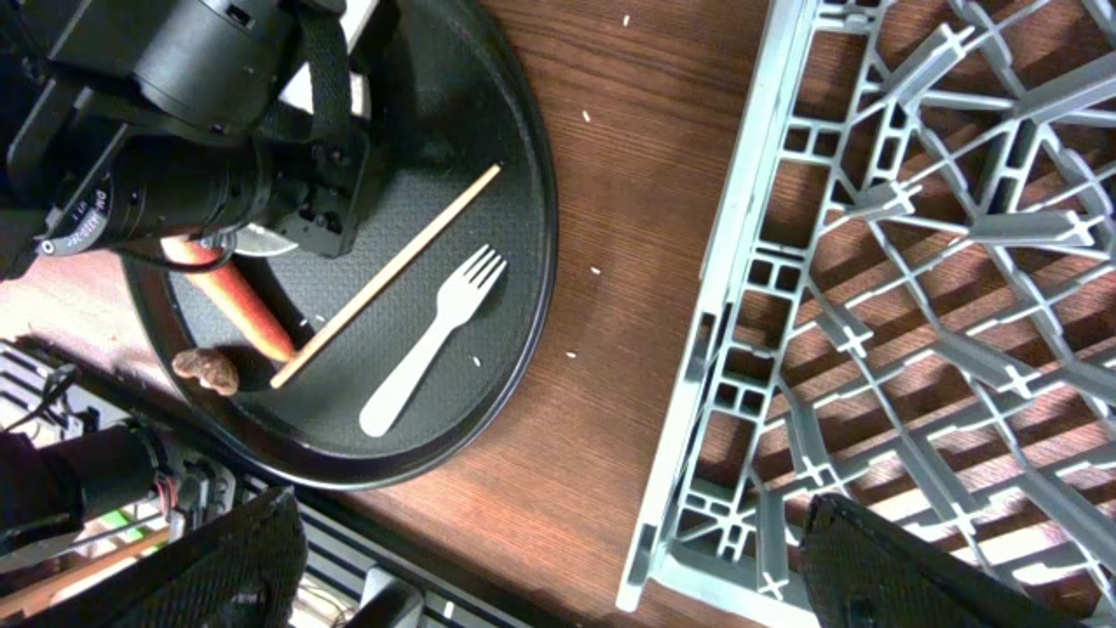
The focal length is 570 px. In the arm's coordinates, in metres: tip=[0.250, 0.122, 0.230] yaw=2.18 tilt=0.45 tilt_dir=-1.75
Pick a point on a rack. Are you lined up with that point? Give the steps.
Rack: pixel (907, 262)
Where the gripper would land: (692, 327)
Offset right in the picture ~ 0.104 m
Offset up in the picture ~ 0.039 m
Picture right, in the arm's axes = (cos(yaw), sin(yaw)) = (cos(2.18), sin(2.18)) = (-0.572, 0.820)
Picture up, in the arm's axes = (-sin(yaw), cos(yaw)) = (-0.820, -0.572)
Move = offset right * picture right + offset up * picture up = 0.104 * (-0.572, 0.820) + 0.039 * (-0.820, -0.572) = (-0.091, 0.063) m
New position = tip + move = (0.250, 0.122) + (-0.091, 0.063) = (0.159, 0.185) m
Distance to move = sqrt((-0.091)**2 + 0.063**2) = 0.111 m
Lined up (within 0.02 m)? 0.111 >= 0.02, so no
